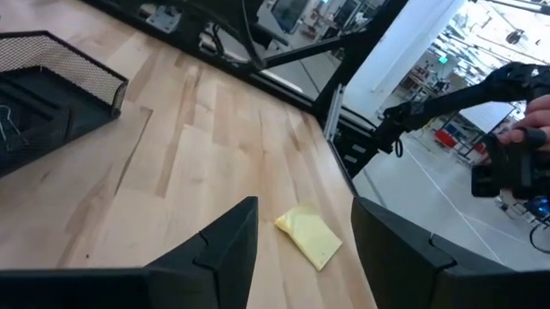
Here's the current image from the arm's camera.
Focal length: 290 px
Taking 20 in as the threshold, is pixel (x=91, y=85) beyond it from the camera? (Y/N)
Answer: N.
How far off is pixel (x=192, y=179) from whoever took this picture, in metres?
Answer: 0.351 m.
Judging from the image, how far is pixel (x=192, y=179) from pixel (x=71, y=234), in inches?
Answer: 5.5 in.
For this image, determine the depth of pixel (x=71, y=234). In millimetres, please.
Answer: 230 mm.
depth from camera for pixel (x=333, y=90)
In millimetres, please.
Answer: 703 mm.
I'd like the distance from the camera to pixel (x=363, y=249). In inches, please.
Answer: 3.7 in.
